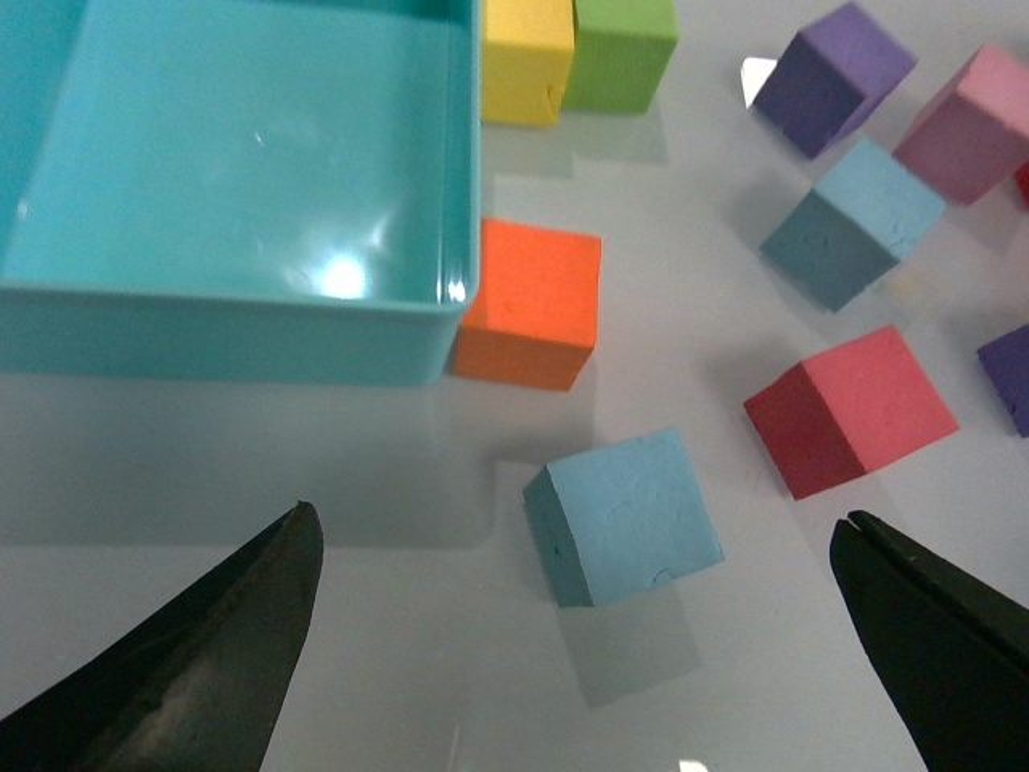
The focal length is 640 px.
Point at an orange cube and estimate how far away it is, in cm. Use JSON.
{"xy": [529, 304], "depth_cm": 28.8}
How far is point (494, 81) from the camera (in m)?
0.37
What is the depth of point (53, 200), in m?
0.34
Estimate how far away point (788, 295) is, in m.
0.39
